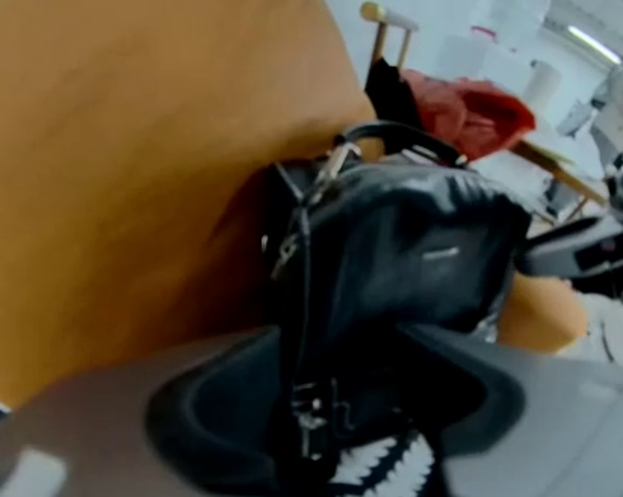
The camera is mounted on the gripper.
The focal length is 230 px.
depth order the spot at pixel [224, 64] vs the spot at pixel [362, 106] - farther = The spot at pixel [362, 106]
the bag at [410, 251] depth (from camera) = 14.5 centimeters
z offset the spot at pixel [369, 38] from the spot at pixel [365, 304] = 23.1 centimeters
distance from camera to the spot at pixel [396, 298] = 15.6 centimeters
